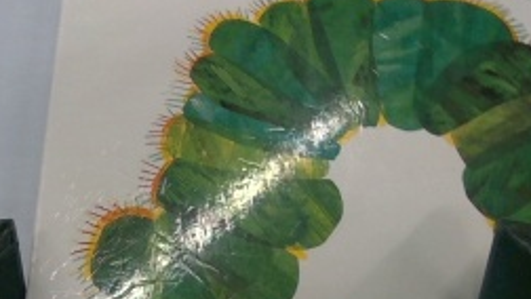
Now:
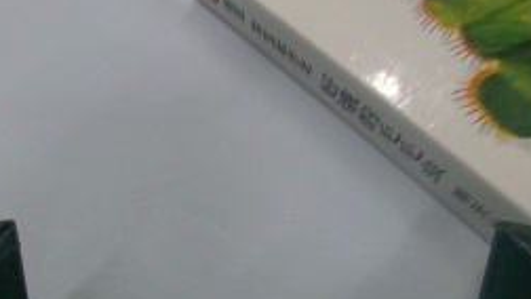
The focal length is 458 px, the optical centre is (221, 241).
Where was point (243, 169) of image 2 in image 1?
out of view
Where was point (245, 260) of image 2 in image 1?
out of view
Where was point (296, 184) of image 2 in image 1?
out of view
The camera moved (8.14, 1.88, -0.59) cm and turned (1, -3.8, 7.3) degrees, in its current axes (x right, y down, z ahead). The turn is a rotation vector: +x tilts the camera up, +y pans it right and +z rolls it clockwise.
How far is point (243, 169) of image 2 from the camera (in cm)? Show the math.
In image 1: out of view, so can't triangulate
Depth by eye ≈ 11.4 cm
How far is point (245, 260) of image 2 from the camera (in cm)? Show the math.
In image 1: out of view, so can't triangulate
Depth by eye ≈ 10.6 cm
